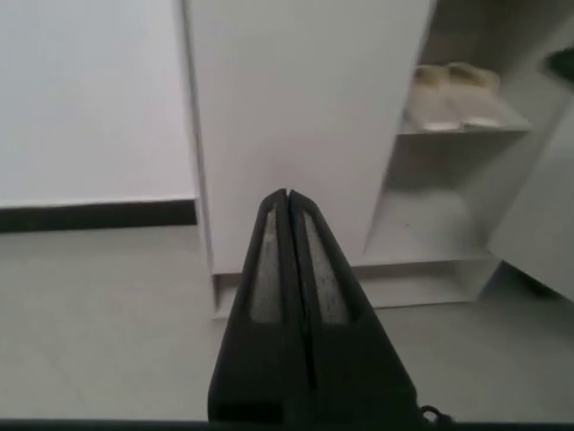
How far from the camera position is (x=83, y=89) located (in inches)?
24.52

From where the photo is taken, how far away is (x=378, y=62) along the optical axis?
40.2cm

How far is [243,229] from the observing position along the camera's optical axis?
516 millimetres

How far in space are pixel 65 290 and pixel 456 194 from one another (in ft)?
2.506

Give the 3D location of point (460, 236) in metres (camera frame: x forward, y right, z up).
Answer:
(0.690, 0.296, -0.036)

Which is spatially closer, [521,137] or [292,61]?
[292,61]

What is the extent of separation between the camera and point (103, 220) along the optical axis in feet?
2.600

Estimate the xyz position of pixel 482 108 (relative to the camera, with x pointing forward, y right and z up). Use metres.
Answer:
(0.577, 0.277, 0.153)

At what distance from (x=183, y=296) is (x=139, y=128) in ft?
1.040

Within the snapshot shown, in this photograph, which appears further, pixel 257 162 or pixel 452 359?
pixel 452 359

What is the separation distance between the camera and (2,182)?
71.0cm

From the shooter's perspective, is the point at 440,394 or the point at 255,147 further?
the point at 440,394

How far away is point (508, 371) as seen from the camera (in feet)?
2.165

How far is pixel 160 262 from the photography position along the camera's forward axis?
29.86 inches

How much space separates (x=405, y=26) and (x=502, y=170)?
1.187 ft

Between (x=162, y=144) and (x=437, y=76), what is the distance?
0.479 meters

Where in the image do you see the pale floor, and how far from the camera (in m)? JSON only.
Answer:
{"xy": [54, 323], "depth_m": 0.647}

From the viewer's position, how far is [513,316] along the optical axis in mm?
739
